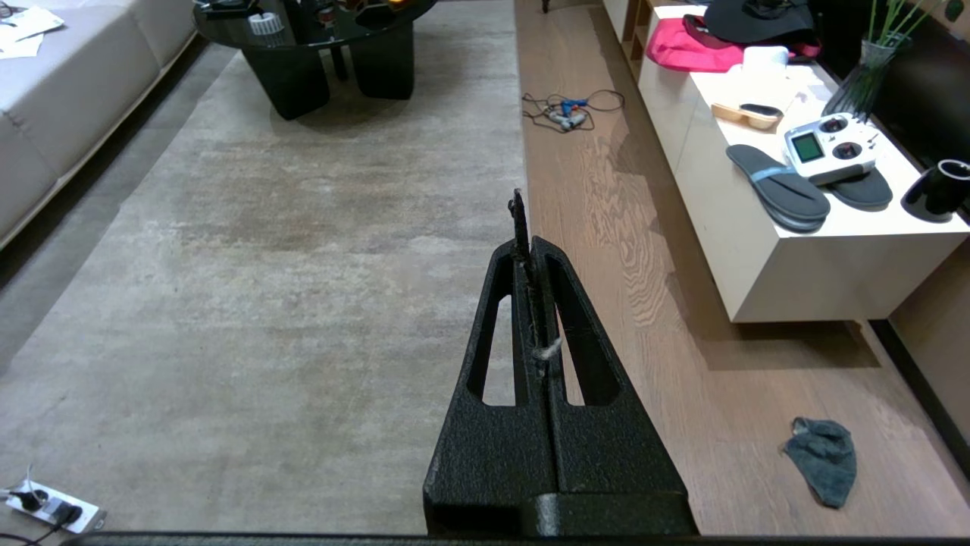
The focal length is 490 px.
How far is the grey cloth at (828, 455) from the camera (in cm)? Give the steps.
Real size ≈ 12.4 cm
Edges: (802, 474), (851, 439)
Apparent size = √((851 − 802)² + (474 − 439)²) = 60 px
Distance from the camera = focal length × real size / apparent size = 490 × 12.4 / 60 = 101.3 cm
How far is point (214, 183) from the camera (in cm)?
175.4
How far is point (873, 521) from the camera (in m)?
0.99
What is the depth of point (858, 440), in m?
1.09
